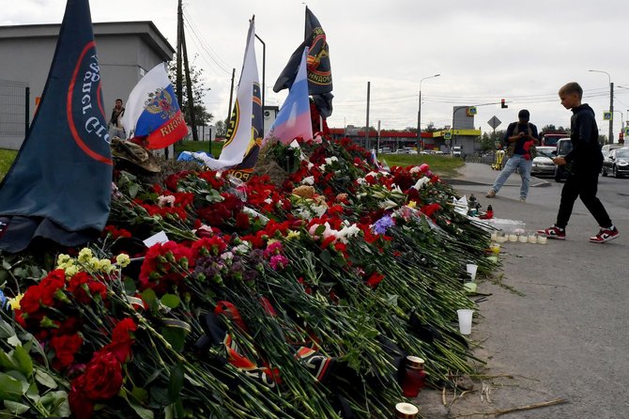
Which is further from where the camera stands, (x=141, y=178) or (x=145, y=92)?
(x=145, y=92)

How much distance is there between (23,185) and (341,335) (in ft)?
5.74

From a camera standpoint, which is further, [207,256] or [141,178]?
[141,178]

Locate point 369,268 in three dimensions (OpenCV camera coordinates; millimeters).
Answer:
(348, 372, 3613)

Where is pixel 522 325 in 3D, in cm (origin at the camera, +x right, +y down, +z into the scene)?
(140, 78, 383)

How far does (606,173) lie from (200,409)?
30355 millimetres

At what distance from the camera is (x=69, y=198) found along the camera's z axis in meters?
2.82

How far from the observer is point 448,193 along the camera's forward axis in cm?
724

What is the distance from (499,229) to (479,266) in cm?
254

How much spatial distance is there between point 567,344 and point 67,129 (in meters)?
3.11

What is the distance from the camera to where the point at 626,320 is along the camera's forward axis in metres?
3.97

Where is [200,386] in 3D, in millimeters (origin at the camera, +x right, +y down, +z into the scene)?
(-403, 625, 2014)

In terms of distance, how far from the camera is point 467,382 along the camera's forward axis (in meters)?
2.92

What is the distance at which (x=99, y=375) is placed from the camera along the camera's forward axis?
173cm

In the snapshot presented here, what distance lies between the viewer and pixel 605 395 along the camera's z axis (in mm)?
2793

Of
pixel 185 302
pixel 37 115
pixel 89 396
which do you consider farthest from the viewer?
pixel 37 115

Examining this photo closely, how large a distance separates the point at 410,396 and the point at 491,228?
13.9ft

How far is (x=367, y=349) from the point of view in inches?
102

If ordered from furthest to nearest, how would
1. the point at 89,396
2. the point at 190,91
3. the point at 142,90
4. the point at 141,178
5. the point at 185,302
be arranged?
the point at 190,91 > the point at 142,90 > the point at 141,178 > the point at 185,302 > the point at 89,396

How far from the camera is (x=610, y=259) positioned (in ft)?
19.9

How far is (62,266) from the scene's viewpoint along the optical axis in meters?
2.17

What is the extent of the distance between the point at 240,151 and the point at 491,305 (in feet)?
9.65

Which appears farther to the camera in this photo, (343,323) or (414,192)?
(414,192)
